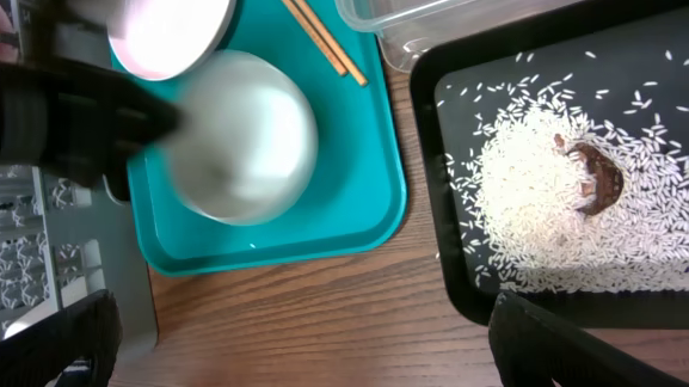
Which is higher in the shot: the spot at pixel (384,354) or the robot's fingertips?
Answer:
The robot's fingertips.
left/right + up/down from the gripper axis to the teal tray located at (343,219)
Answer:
3.3 cm right and 10.5 cm down.
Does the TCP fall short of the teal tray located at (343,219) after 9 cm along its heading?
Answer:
Yes.
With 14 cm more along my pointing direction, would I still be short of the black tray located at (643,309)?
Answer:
No.
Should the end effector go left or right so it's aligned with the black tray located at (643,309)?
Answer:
Right.
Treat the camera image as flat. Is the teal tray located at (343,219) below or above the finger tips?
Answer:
Above.
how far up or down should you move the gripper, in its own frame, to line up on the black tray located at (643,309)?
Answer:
10.3 cm down.
